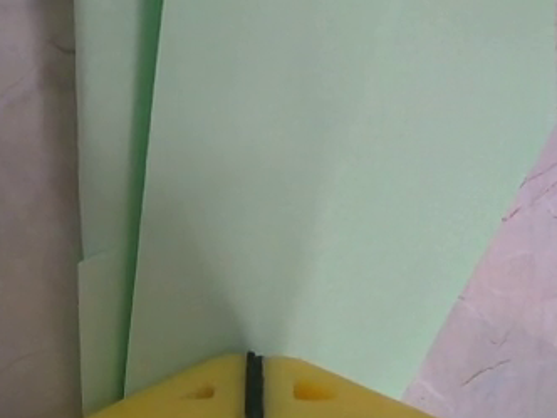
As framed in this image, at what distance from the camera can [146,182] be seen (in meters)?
0.076

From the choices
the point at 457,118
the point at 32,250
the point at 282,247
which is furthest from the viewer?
the point at 457,118

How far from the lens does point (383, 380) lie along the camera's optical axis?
12.3 centimetres

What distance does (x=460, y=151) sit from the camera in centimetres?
11.9

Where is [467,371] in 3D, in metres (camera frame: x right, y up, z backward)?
(0.039, -0.034, -0.143)

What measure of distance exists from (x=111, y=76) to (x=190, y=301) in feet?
0.101

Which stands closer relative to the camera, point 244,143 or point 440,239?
point 244,143

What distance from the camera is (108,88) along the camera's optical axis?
0.231 feet

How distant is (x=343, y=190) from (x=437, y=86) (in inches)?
1.03

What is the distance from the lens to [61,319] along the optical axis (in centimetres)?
7.5

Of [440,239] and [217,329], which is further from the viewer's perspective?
[440,239]

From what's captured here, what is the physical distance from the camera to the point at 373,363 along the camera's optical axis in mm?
119

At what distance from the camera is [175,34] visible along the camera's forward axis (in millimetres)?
73

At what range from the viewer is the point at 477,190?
4.99 inches

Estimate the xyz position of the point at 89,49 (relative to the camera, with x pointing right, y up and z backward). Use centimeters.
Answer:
(-2.0, 1.7, -6.8)

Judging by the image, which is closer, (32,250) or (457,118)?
(32,250)

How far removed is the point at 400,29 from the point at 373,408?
0.055m

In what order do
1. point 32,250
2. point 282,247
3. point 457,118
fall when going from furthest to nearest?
point 457,118, point 282,247, point 32,250

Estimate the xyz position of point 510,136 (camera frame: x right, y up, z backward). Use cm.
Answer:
(4.5, 1.4, -13.0)

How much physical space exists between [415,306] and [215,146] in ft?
0.191

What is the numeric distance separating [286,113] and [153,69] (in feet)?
0.069

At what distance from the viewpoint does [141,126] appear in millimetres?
74

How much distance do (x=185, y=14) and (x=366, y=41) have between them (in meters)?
0.032
